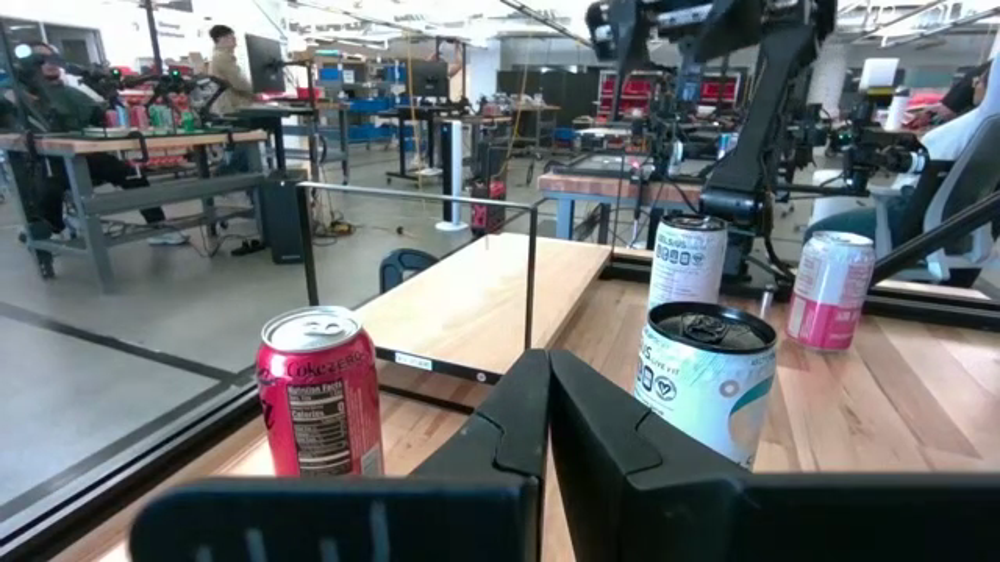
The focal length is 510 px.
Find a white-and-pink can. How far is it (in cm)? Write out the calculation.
Pixel: (838, 252)
Edge pixels: (815, 348), (844, 233)
Span in the image = sqrt((844 - 815)^2 + (348 - 233)^2) = 119 px
Actual span: about 12.7 cm
Depth = focal length * actual span / span in the image = 510 * 12.7 / 119 = 54.4 cm
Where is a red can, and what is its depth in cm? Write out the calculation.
Pixel: (317, 381)
Edge pixels: (260, 396), (377, 388)
Span in the image = sqrt((377 - 260)^2 + (396 - 388)^2) = 117 px
Actual span: about 6.2 cm
Depth = focal length * actual span / span in the image = 510 * 6.2 / 117 = 27.0 cm
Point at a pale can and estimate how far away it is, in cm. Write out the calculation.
Pixel: (689, 252)
Edge pixels: (654, 259), (722, 267)
Span in the image = sqrt((722 - 654)^2 + (267 - 259)^2) = 68 px
Actual span: about 5.5 cm
Depth = focal length * actual span / span in the image = 510 * 5.5 / 68 = 41.2 cm
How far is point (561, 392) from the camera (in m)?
0.086
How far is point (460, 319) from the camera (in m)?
0.498
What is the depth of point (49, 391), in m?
1.945
